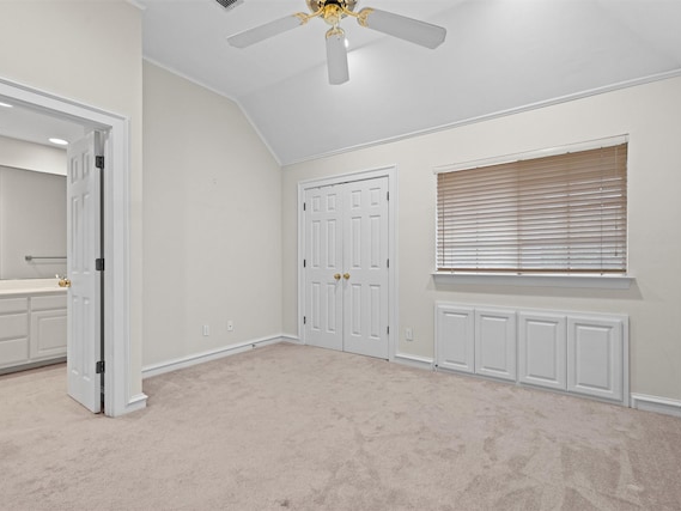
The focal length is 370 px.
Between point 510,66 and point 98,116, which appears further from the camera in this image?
point 510,66

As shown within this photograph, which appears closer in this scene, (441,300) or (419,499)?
(419,499)

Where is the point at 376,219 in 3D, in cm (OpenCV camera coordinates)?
(40, -41, 421)

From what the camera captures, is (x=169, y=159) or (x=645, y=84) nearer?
(x=645, y=84)

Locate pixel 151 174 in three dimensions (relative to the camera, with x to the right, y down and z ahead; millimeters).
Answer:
(-1829, -788, 3622)

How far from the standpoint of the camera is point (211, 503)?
1.73 m

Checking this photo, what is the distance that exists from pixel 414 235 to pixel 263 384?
6.85ft

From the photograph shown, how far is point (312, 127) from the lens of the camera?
4400mm

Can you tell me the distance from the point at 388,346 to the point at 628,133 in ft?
9.34

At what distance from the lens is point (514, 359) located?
129 inches

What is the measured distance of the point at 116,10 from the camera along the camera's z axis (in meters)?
2.66

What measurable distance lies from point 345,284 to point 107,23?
3194 mm

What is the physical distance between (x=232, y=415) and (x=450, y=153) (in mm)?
3017

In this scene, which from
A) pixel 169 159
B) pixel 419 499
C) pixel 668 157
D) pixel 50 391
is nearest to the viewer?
pixel 419 499

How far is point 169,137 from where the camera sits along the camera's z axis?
378 centimetres

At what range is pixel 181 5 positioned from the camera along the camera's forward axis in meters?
2.83

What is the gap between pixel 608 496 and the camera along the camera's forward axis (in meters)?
1.77

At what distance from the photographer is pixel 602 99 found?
2.90 metres

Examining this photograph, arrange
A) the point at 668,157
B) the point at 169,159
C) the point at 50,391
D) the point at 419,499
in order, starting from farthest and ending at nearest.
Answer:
1. the point at 169,159
2. the point at 50,391
3. the point at 668,157
4. the point at 419,499

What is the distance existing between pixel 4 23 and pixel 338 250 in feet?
10.8

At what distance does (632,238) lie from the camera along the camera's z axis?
110 inches

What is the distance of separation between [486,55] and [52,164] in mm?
4790

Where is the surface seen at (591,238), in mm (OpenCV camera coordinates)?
(2003, -134, 2969)
